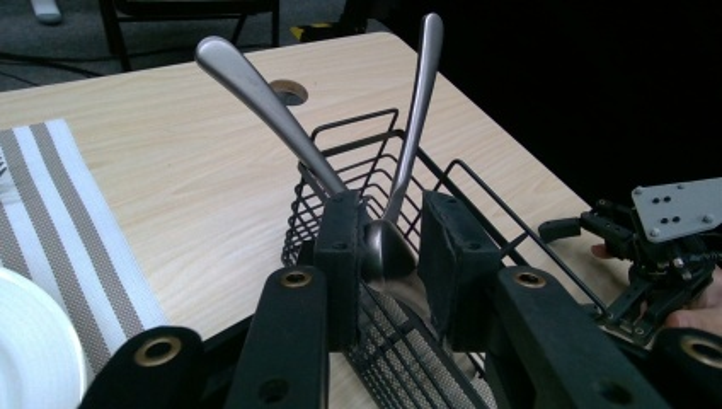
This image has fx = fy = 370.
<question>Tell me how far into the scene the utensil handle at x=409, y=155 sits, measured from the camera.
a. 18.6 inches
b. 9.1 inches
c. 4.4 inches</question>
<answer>b</answer>
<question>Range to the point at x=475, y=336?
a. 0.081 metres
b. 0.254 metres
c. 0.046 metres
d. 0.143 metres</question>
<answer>a</answer>
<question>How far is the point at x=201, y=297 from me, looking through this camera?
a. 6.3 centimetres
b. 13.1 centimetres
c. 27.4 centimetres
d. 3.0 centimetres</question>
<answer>c</answer>
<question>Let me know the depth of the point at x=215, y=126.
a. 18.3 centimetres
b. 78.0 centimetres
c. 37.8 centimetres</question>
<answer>c</answer>
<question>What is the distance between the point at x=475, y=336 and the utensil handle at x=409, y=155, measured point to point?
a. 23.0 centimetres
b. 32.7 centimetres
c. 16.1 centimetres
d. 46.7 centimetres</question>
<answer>c</answer>
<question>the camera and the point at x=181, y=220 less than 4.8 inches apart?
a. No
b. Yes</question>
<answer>a</answer>
